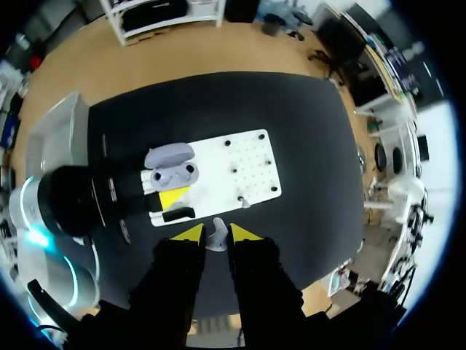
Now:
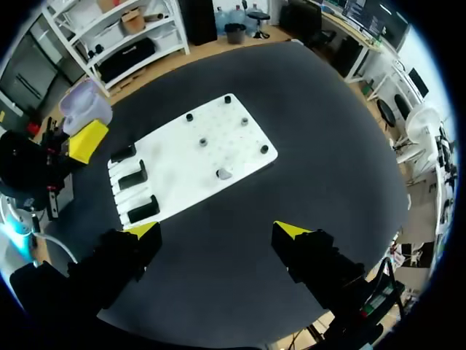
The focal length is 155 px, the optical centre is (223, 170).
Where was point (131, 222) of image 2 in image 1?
[165, 220]
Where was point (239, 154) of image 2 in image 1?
[256, 187]
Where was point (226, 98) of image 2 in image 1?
[261, 135]
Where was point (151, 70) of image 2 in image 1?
[176, 31]
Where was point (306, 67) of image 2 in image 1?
[330, 117]
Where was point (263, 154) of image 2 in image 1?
[271, 191]
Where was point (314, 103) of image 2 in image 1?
[322, 157]
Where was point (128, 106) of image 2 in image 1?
[165, 98]
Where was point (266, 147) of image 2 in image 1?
[275, 188]
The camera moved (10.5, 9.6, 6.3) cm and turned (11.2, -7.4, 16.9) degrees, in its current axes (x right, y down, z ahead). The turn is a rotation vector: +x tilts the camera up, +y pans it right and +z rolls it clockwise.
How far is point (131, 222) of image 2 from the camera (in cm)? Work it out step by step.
Same point in image 1: (165, 220)
Lens distortion: too large to triangulate
Estimated depth ≈ 20.2 cm
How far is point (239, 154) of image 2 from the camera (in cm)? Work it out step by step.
Same point in image 1: (256, 187)
Lens distortion: small
Corrected for the turn = (256, 187) rotated by (-11.2, 7.4, -16.9) degrees = (288, 205)
Parallax in y = 205 − 154 = 51 px
Pixels from centre = 205 − 170 = 35 px
Depth = (focal length × move down − pixels from centre × move ahead) ÷ parallax = (155 × 9.6 − 35 × 6.3) ÷ 51 = (1488 − 220.5) ÷ 51 = 1267.5 ÷ 51 = 24.9 cm
